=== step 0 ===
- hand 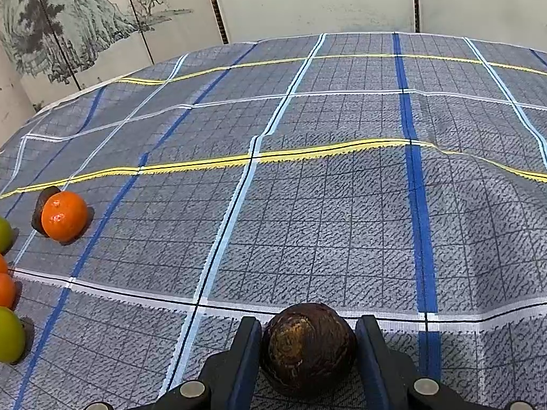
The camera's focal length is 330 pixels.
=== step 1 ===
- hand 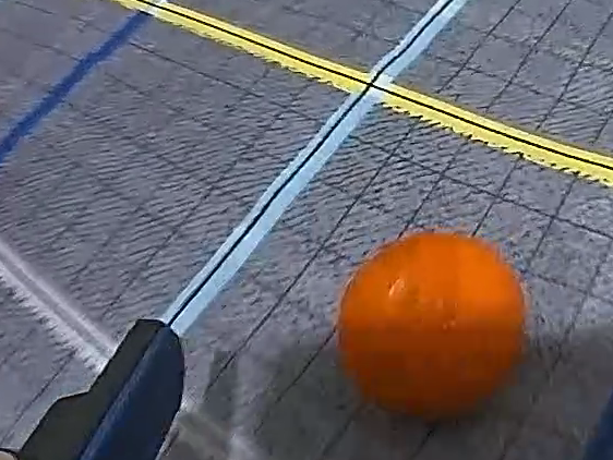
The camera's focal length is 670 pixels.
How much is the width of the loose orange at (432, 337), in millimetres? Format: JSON {"value_mm": 37}
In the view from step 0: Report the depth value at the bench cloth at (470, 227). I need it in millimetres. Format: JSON {"value_mm": 143}
